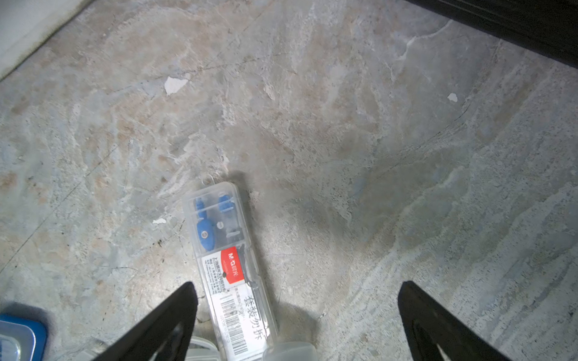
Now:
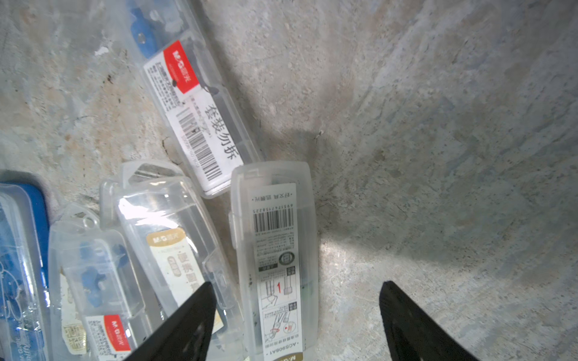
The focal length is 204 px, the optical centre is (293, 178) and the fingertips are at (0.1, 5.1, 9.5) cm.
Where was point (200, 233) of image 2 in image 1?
out of view
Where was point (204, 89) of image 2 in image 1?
[247, 283]
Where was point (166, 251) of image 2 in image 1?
out of view
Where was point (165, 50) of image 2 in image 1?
[222, 250]
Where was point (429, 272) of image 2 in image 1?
out of view
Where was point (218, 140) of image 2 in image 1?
[250, 323]
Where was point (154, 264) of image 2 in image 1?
out of view
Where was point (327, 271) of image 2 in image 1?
out of view
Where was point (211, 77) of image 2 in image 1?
[253, 273]
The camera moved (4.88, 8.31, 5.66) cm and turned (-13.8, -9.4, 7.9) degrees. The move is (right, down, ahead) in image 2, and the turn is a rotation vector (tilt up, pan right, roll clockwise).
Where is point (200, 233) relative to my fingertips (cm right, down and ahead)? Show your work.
Same point in image 1: out of view, so can't triangulate
Depth by eye ~ 12.7 cm
Right of the camera ~ -5.9 cm
Down from the camera ~ 3.2 cm
Offset = (right, down, depth) - fingertips = (-5.9, 3.2, 12.7) - (0.1, 5.1, 9.5) = (-6.0, -1.9, 3.2) cm
Between the fingers? no
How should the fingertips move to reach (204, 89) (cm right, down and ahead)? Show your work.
Same point in image 1: (247, 283)
Lens distortion: small, but non-square pixels can throw off triangulation
Depth by eye ~ 11.6 cm
Right of the camera ~ -5.1 cm
Down from the camera ~ -4.8 cm
Offset = (right, down, depth) - fingertips = (-5.1, -4.8, 11.6) - (0.1, 5.1, 9.5) = (-5.2, -9.9, 2.1) cm
Between the fingers? no
